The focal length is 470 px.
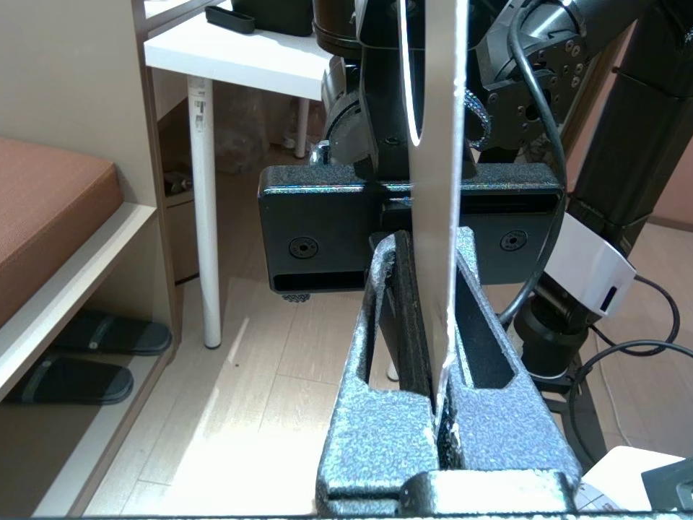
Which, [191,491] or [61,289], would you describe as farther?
[191,491]

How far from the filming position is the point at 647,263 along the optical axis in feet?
6.344

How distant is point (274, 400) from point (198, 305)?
36.4cm

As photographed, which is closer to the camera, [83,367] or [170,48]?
[170,48]

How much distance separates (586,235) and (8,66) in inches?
34.93

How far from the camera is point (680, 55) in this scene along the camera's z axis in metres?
0.332

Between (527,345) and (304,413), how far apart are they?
0.686 m

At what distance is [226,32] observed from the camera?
0.828 meters

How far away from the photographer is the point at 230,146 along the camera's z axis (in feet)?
6.098

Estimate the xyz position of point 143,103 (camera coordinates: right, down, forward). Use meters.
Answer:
(-0.333, -0.256, 0.791)

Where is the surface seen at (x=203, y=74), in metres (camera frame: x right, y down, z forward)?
(-0.223, -0.290, 0.751)

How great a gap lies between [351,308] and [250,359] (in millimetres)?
346

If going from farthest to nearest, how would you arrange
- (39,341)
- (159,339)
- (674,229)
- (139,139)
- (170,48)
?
1. (674,229)
2. (159,339)
3. (139,139)
4. (170,48)
5. (39,341)

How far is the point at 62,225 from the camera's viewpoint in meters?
0.729

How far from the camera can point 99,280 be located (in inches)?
30.09

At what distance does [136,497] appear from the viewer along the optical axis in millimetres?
902

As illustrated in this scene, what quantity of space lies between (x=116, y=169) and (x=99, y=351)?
0.417 m

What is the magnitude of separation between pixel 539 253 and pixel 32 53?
86.2 centimetres

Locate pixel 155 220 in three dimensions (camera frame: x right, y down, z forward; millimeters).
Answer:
(-368, -74, 927)

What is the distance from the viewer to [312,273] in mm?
197

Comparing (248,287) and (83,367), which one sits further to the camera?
(248,287)

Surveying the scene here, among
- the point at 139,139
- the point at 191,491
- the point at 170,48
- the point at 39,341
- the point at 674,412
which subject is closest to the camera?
the point at 39,341

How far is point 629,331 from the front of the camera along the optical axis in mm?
1539
